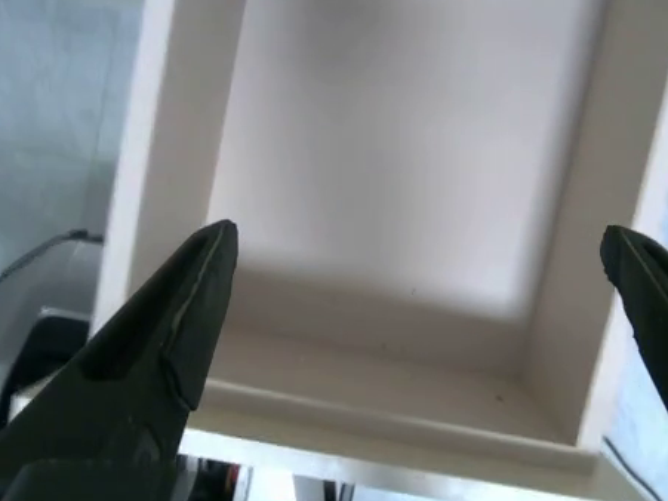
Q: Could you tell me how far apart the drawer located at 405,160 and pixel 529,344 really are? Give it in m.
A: About 0.210 meters apart.
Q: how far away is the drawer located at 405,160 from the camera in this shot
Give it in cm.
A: Around 44.9 centimeters.
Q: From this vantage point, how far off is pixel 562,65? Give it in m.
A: Around 0.426 meters.
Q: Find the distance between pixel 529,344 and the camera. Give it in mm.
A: 441 millimeters, roughly.
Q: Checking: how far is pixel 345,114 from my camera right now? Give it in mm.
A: Roughly 448 millimeters.
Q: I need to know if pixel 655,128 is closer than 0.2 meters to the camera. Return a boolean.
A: false
